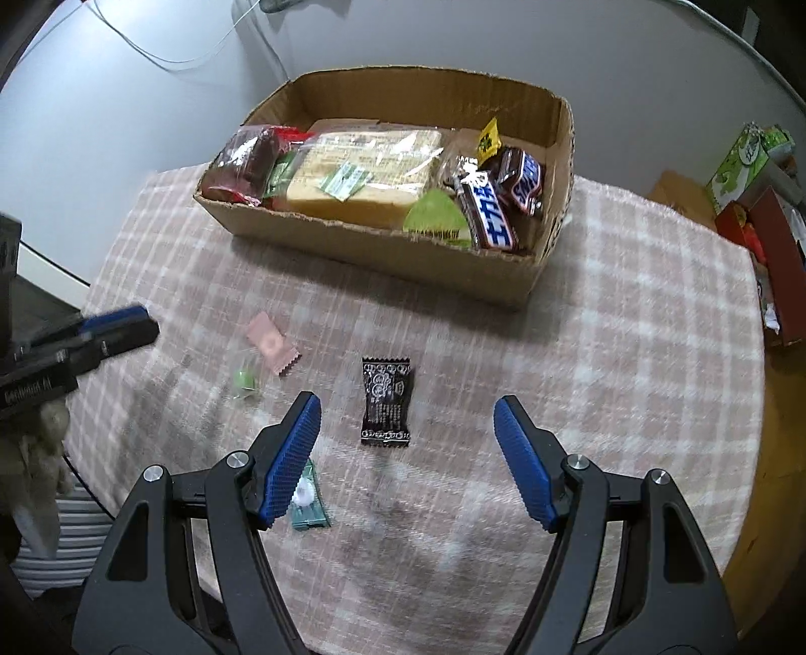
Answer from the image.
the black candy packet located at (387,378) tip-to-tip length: 5 centimeters
